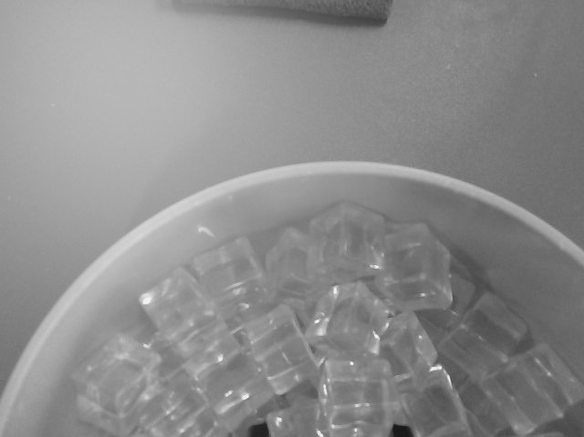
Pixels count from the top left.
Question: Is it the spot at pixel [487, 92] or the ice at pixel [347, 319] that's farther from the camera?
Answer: The spot at pixel [487, 92].

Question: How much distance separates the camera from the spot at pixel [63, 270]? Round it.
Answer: 0.22 meters.

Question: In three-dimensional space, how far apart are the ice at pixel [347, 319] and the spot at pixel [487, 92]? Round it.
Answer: 0.15 meters.

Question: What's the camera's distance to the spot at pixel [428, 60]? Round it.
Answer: 0.23 meters.

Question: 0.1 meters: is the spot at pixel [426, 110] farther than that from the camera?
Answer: Yes.

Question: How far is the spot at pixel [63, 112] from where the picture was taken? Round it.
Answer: 0.22 meters.

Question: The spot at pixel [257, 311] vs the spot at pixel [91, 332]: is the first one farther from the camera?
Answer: Yes.

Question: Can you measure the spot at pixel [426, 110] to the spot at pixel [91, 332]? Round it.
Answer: 0.19 meters.

